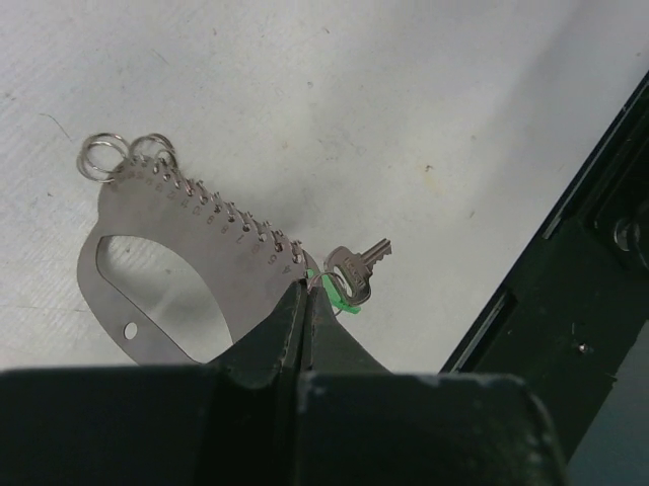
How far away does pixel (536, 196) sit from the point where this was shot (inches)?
I'd estimate 12.6 in.
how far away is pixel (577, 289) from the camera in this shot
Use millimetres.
The depth is 336 mm.
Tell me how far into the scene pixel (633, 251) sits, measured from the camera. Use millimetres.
About 335 mm.
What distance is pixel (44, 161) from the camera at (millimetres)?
Approximately 213 mm.
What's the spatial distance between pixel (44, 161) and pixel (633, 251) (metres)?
They're about 0.435 m apart.
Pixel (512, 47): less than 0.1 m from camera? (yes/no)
No
